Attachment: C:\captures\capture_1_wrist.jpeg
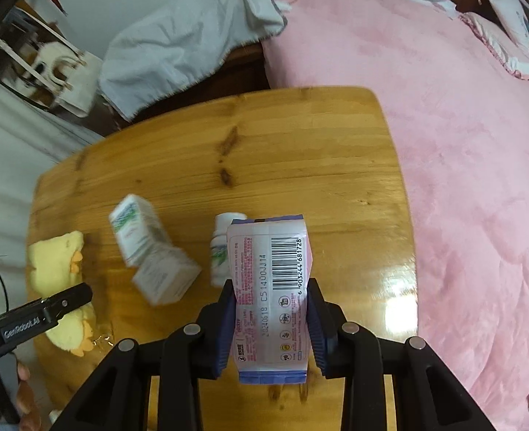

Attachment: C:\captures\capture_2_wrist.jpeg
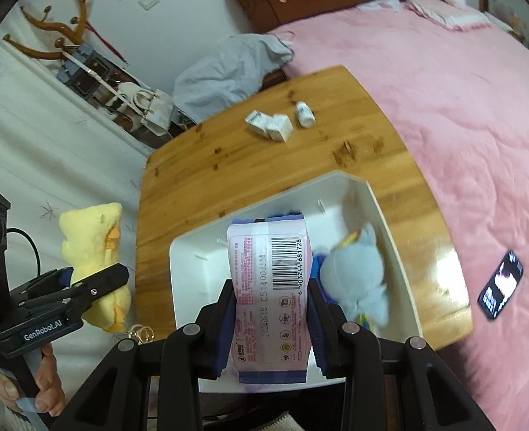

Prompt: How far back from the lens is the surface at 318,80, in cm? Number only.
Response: 48.3

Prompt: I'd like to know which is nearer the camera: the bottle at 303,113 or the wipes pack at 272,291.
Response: wipes pack

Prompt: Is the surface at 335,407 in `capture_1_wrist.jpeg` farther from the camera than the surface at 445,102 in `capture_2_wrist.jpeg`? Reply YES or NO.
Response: NO

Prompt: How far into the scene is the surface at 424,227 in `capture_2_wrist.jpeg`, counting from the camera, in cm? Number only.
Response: 27.9

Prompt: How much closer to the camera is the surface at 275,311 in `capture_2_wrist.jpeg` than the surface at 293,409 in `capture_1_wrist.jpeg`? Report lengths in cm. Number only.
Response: 4.4

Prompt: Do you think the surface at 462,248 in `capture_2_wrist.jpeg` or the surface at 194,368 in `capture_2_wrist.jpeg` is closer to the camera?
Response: surface at 194,368 in `capture_2_wrist.jpeg`

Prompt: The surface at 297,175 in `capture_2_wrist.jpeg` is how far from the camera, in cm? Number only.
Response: 40.3

